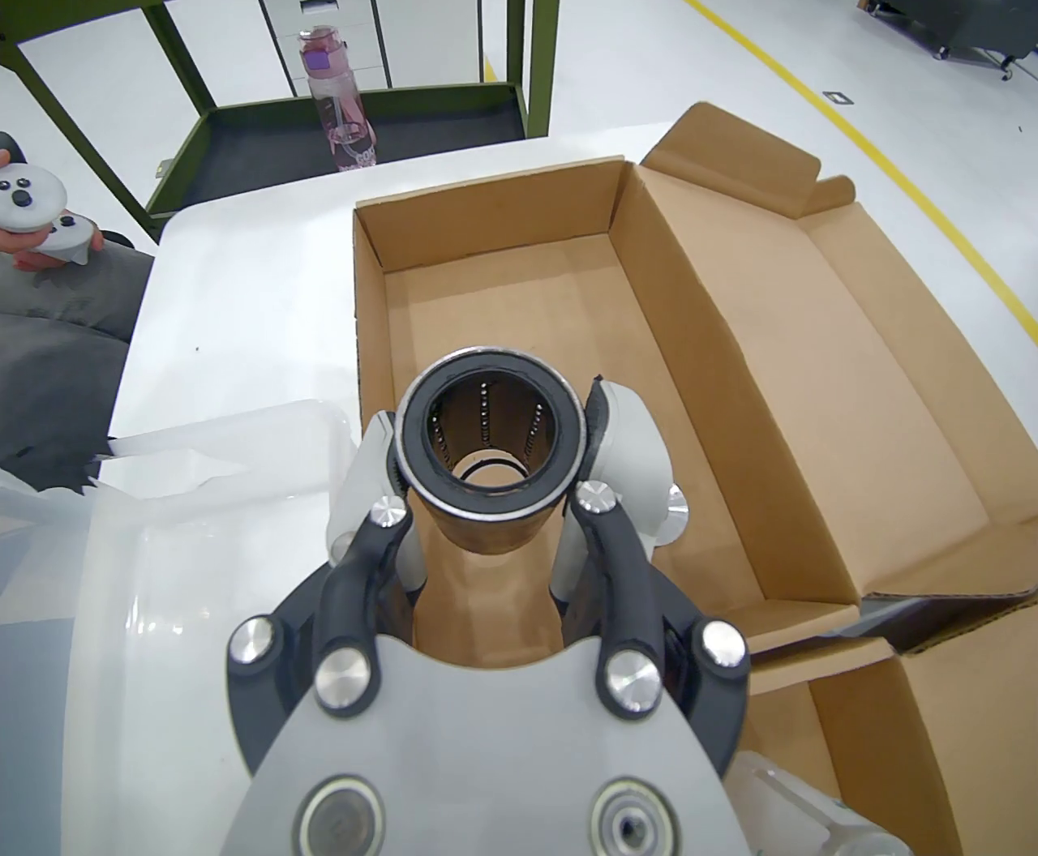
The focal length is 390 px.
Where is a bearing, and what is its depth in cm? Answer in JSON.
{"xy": [495, 519], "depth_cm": 9.7}
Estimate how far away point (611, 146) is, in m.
0.408
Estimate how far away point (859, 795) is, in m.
0.163
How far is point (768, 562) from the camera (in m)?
0.209
